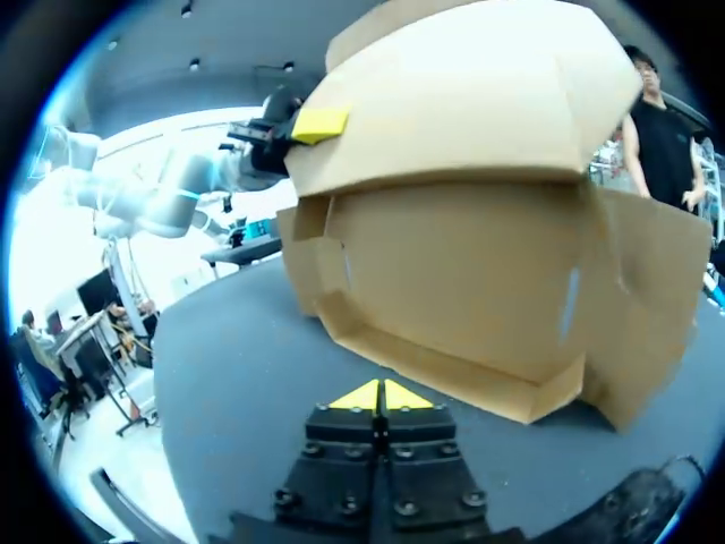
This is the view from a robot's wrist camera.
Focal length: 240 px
1. Which of the spot at pixel <309, 324> and the spot at pixel <249, 136> is at the greater distance from the camera?
spot at pixel <309, 324>
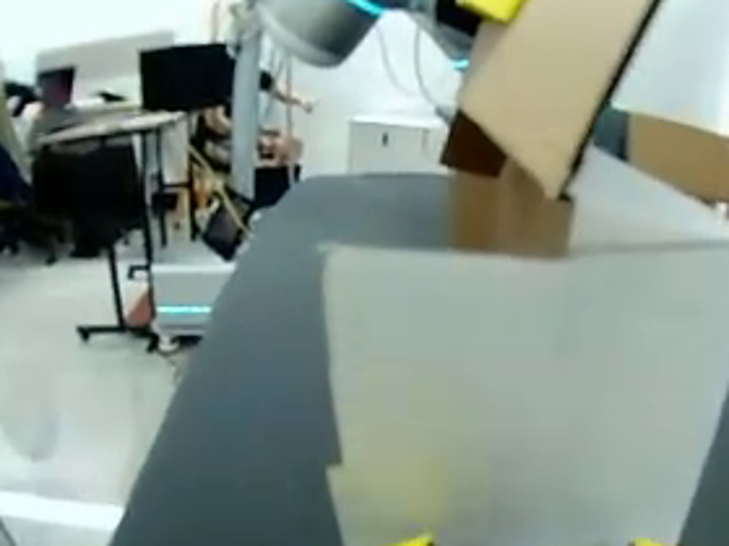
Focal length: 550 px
2. Which of the spot at pixel <485, 386> and the spot at pixel <222, 222> is at the greater distance from the camera?
spot at pixel <222, 222>
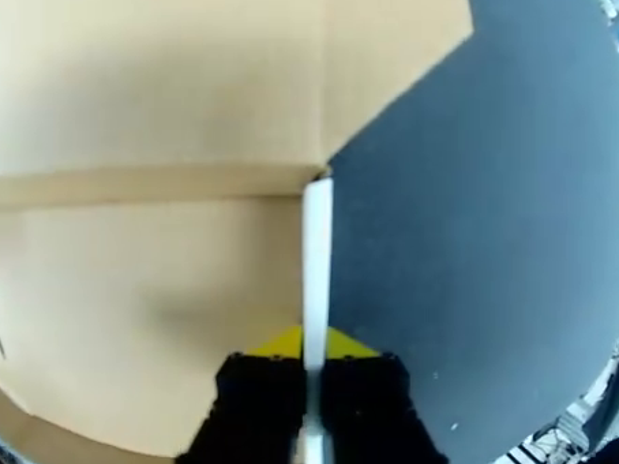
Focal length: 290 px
3. Which of the spot at pixel <495, 296> and the spot at pixel <265, 244> is at the greater distance from the camera?
spot at pixel <495, 296>
